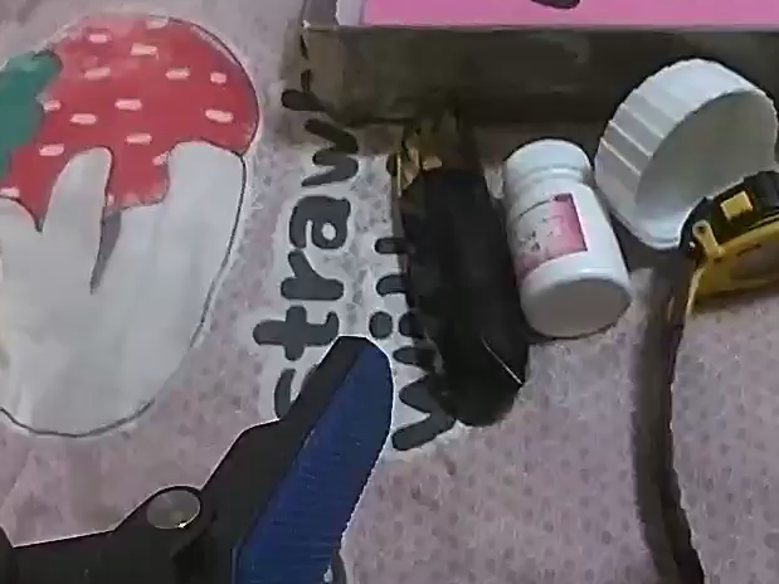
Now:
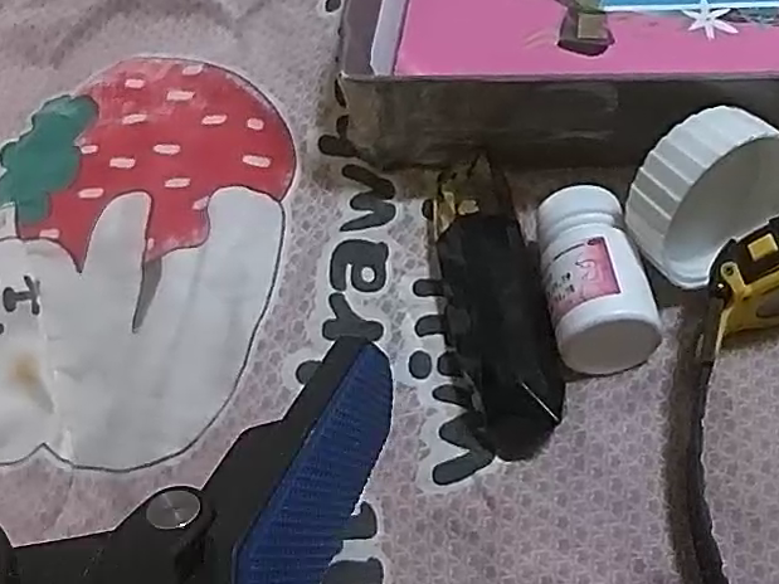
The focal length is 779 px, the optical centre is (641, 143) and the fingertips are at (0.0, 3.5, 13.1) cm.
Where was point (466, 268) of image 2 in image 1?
[429, 225]
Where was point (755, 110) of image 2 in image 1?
[731, 64]
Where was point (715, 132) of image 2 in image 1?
[689, 86]
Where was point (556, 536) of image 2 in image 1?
[521, 505]
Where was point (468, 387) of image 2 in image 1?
[430, 348]
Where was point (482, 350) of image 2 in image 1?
[445, 310]
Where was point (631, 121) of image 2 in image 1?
[601, 74]
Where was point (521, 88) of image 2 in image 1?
[491, 41]
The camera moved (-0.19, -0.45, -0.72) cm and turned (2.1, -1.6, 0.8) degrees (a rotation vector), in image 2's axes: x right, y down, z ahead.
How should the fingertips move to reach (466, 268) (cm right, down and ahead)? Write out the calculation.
Match in image 1: (429, 225)
Lens distortion: too large to triangulate
Depth ≈ 19.7 cm
Right of the camera = (x − centre x) × depth / focal length = (466 − 641) × 19.7 / 779 = -4.4 cm
Down from the camera = (y − centre y) × depth / focal length = (268 − 143) × 19.7 / 779 = 3.2 cm
Offset = (right, down, depth) − fingertips = (-4.4, 3.2, 19.7) − (0.0, 3.5, 13.1) = (-4.4, -0.3, 6.6) cm
Is that point where the fingertips would close? no
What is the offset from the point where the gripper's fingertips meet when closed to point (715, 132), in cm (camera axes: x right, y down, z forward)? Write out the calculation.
Match in image 1: (689, 86)
Lens distortion: small
Corrected for the turn = (689, 86) rotated by (-2.1, 1.6, -0.8) degrees = (710, 114)
Disparity in y = 114 − 132 = -18 px
Pixels from centre = 114 − 143 = -29 px
Depth = (focal length × move down − pixels from centre × move ahead) / disparity = (779 × (-0.45) − (-29) × (-0.72)) / (-18) = (-350.55 − 20.88) / (-18) = -371.43 / (-18) = 20.6 cm
Right of the camera = (x − centre x) × depth / focal length = (715 − 641) × 20.6 / 779 = 2.0 cm
Down from the camera = (y − centre y) × depth / focal length = (132 − 143) × 20.6 / 779 = -0.3 cm
Offset = (right, down, depth) − fingertips = (2.0, -0.3, 20.6) − (0.0, 3.5, 13.1) = (2.0, -3.8, 7.5) cm
Is that point where the fingertips would close? no
